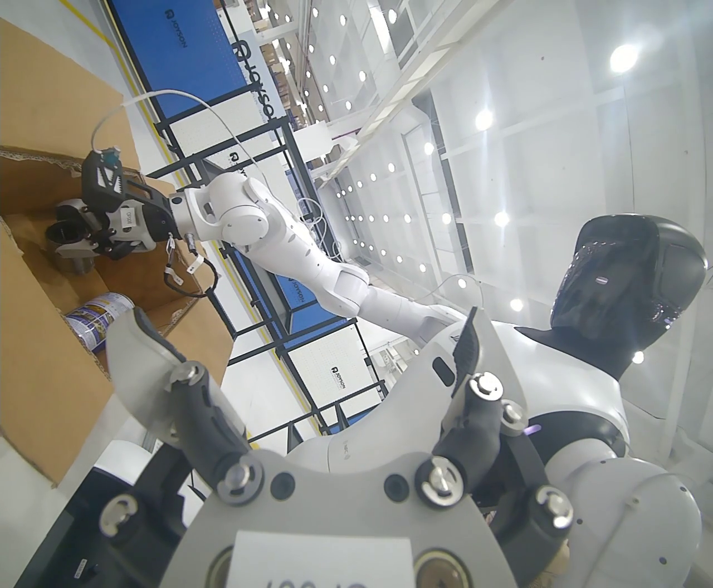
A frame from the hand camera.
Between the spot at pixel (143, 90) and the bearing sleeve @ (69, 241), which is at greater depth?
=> The spot at pixel (143, 90)
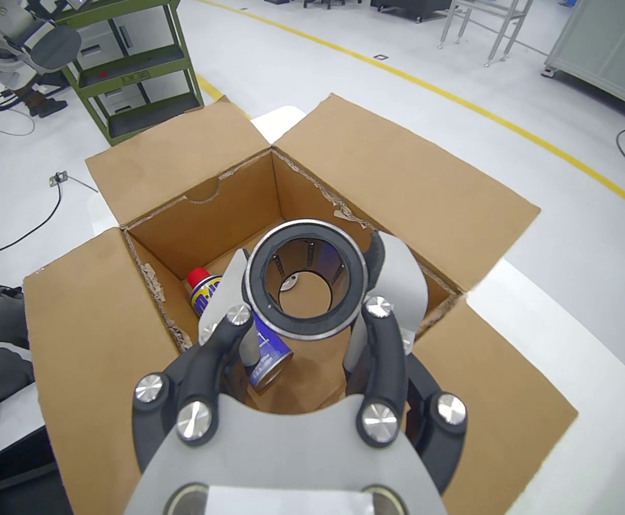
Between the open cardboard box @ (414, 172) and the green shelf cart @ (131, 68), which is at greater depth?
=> The green shelf cart
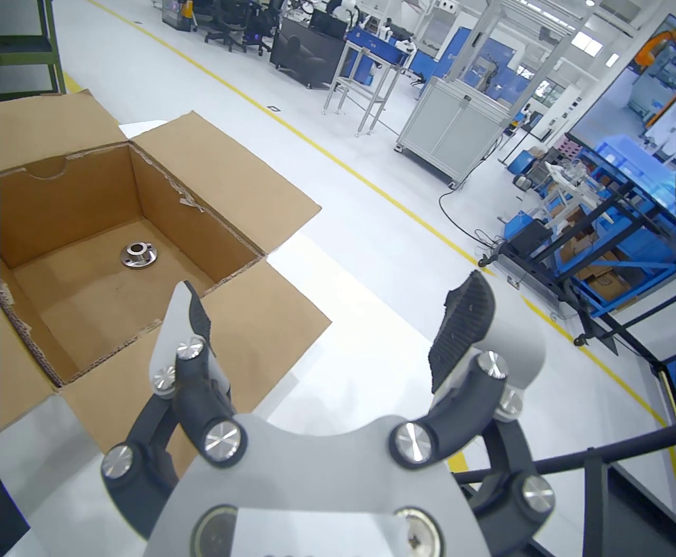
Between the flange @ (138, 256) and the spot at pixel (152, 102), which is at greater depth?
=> The spot at pixel (152, 102)
